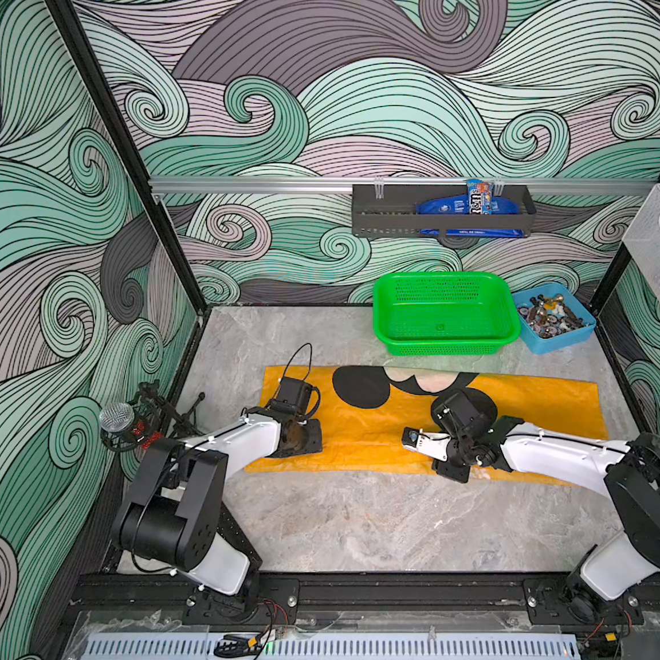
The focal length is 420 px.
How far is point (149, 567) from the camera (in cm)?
78.9
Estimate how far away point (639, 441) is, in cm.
49.5
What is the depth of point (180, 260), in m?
1.124
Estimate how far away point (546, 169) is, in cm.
96.0
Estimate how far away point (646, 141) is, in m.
0.906
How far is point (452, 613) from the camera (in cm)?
73.8
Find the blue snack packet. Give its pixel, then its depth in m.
(480, 198), 0.915 m
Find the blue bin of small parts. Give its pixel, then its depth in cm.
(552, 317), 119.9 cm
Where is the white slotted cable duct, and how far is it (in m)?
(558, 648), 0.709 m
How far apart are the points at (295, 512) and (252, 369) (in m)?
0.397
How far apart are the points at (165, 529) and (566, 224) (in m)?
1.072
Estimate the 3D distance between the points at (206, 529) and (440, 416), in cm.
41.3
